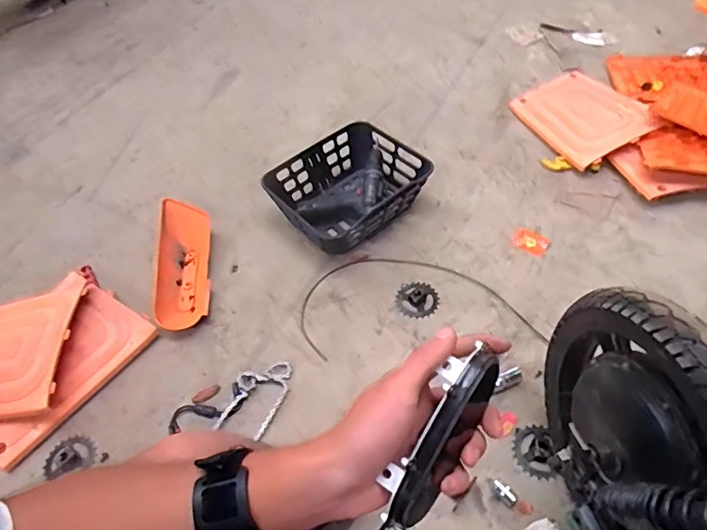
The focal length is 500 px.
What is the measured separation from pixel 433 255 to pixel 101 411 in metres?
0.720

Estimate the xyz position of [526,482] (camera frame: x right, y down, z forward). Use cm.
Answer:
(27.5, 34.5, 79.2)

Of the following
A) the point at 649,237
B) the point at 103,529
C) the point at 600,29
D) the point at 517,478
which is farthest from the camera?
the point at 600,29

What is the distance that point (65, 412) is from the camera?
898 mm

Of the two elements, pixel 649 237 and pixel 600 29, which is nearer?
pixel 649 237

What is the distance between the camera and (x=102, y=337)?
0.980 meters

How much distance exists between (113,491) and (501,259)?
91.3cm

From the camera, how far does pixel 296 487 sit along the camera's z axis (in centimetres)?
30.6

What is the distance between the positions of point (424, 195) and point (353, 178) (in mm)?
181

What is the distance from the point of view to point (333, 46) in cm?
165.8

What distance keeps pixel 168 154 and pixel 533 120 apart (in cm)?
100.2

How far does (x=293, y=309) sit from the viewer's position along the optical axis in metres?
1.035

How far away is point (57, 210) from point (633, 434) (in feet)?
4.373

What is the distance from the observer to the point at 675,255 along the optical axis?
1.043m

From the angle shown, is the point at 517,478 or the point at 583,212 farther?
the point at 583,212

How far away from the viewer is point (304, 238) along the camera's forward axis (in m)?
1.148

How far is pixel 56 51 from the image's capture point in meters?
1.740

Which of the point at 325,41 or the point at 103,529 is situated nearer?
the point at 103,529

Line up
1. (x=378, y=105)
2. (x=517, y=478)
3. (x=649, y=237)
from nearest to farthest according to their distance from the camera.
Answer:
(x=517, y=478) → (x=649, y=237) → (x=378, y=105)

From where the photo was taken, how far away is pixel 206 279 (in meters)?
1.073

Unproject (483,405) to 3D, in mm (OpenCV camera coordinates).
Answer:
(93, 101, 359)

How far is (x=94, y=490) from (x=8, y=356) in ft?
2.523

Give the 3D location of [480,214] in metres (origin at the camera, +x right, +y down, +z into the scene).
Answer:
(0.295, -0.117, 1.164)
